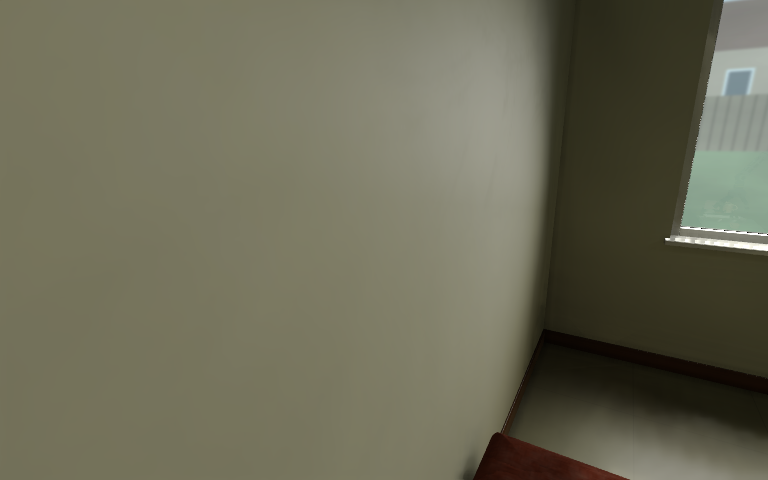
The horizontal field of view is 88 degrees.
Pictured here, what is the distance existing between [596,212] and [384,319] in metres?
2.301

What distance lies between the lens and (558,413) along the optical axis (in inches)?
88.74

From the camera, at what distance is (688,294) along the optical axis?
2.453m

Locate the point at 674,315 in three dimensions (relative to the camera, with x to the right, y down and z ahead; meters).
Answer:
(1.825, 0.474, 2.519)

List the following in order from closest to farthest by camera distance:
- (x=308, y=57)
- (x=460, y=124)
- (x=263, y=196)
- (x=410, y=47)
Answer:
1. (x=263, y=196)
2. (x=308, y=57)
3. (x=410, y=47)
4. (x=460, y=124)

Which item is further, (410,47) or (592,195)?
(592,195)

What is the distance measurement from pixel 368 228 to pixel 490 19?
78.3 centimetres

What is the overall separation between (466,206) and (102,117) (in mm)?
920

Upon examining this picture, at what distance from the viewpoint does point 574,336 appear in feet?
9.385

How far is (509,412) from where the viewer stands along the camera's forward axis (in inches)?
83.76

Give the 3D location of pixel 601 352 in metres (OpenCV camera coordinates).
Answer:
(1.513, 0.782, 2.789)

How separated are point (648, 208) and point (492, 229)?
5.362 ft

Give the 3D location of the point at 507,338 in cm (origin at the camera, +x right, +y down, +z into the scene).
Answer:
(57.1, 45.5, 185.2)

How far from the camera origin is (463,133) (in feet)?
3.379

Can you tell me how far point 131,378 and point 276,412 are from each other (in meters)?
0.224

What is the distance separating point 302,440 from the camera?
0.603 m

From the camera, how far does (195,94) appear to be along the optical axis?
0.388 meters

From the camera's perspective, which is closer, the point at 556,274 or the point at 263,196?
the point at 263,196

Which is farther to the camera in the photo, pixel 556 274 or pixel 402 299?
pixel 556 274

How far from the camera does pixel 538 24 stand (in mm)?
1608

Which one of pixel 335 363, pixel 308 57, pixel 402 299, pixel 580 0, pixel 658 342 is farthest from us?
pixel 658 342

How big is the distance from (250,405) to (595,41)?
2.721 meters

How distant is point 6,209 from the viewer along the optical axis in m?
0.278
